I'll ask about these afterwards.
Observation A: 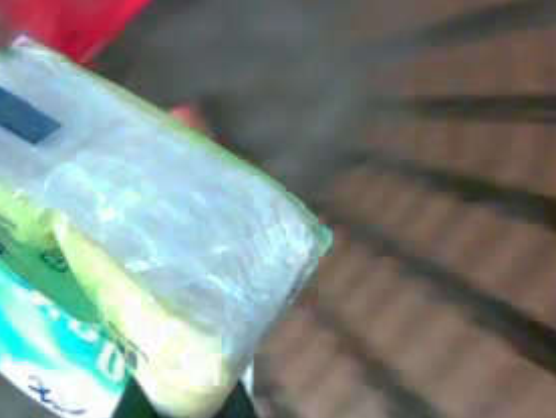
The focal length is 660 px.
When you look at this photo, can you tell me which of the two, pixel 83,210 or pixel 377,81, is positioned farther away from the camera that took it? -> pixel 377,81
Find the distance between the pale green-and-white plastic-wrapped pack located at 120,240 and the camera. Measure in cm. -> 7.8
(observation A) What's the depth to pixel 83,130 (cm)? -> 8.8
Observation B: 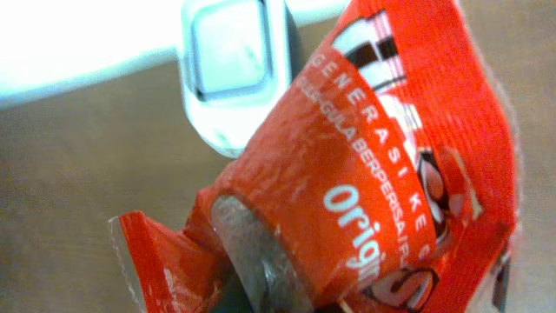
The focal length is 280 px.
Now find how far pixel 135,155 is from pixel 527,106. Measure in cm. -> 37.3
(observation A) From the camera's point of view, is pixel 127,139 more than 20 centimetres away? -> No.
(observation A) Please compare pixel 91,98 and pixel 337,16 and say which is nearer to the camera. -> pixel 91,98
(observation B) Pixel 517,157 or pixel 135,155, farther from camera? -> pixel 135,155
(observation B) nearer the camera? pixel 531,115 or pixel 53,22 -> pixel 531,115
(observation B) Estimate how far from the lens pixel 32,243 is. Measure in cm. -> 36.6
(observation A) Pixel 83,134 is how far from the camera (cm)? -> 8.7
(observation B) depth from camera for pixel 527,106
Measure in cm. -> 20.1
